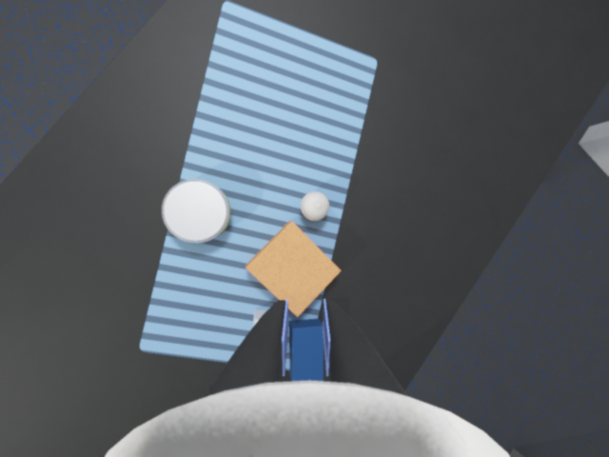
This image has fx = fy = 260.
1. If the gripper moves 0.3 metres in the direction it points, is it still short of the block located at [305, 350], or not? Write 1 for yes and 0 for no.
0
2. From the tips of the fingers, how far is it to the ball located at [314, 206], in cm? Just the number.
26.5
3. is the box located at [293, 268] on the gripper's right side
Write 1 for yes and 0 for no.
0
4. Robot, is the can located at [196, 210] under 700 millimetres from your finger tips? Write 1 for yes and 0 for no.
1
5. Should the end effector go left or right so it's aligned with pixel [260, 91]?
left
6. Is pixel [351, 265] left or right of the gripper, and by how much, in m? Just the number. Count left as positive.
-0.076
